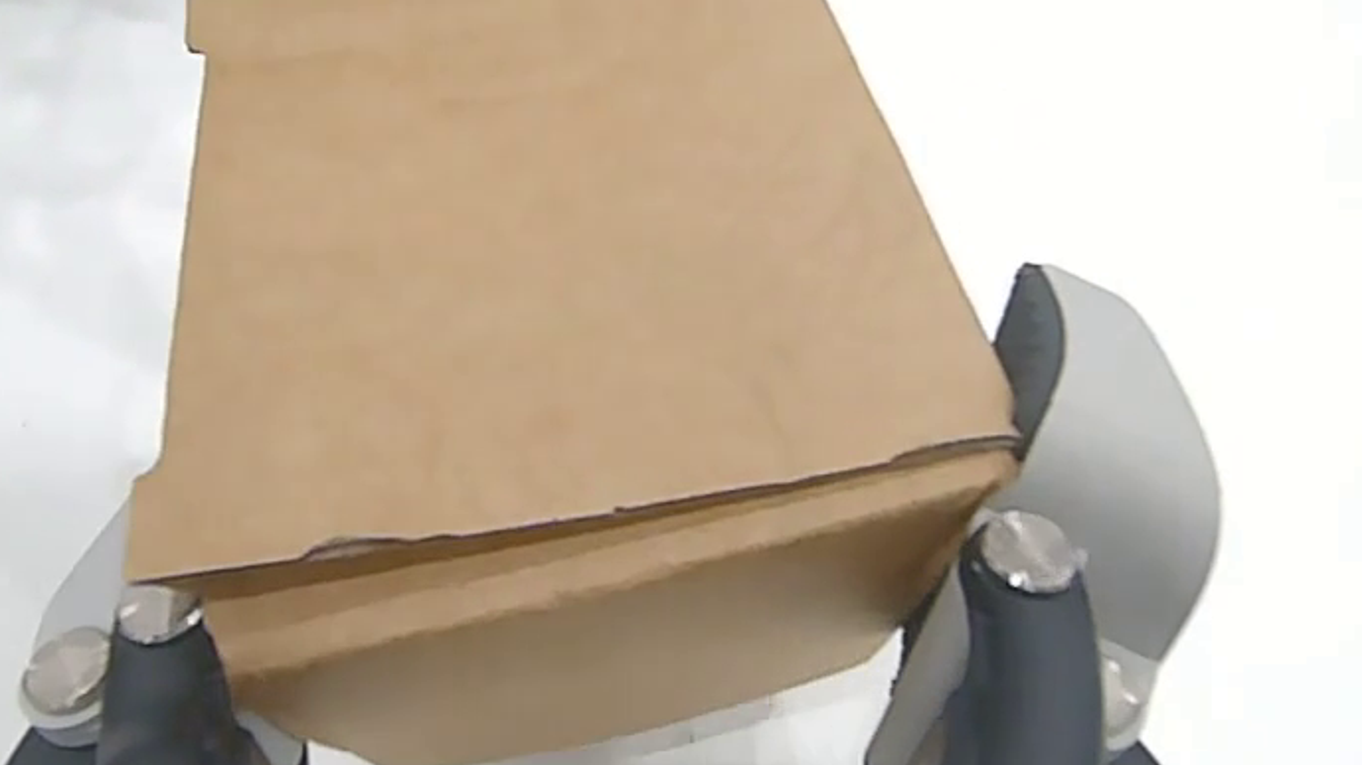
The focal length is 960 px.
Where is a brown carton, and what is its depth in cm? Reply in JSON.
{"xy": [590, 396], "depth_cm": 9.4}
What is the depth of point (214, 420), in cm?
9.2
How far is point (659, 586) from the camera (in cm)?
8.8
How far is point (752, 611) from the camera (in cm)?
10.0
